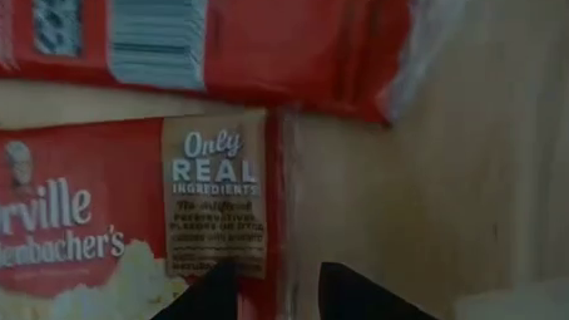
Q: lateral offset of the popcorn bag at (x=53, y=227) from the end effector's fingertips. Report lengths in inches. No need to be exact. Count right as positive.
-3
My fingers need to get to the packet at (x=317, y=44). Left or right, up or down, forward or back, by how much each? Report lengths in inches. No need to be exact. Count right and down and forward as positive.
(+0, -2, +0)
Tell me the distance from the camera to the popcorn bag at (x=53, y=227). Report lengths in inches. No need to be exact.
5
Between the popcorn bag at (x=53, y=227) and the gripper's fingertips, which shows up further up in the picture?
the popcorn bag at (x=53, y=227)
